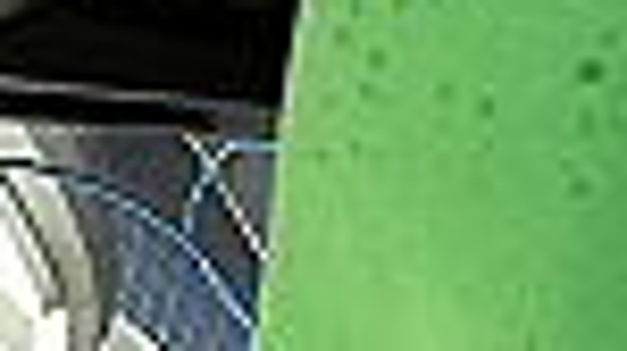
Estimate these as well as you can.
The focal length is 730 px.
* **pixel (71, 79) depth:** 0.24 metres
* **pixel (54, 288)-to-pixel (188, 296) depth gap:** 0.47 metres
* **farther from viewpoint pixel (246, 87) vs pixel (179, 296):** Pixel (179, 296)
